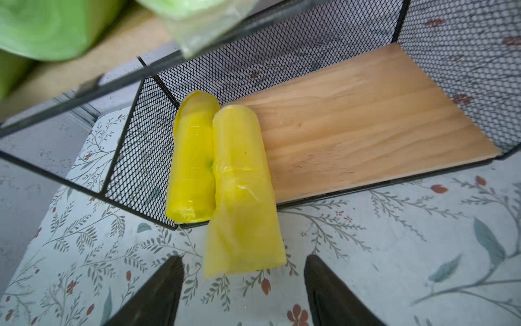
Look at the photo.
For the tool tip to get to the yellow trash-bag roll at (242, 180), move it 0 cm left, 1 cm up and 5 cm forward.
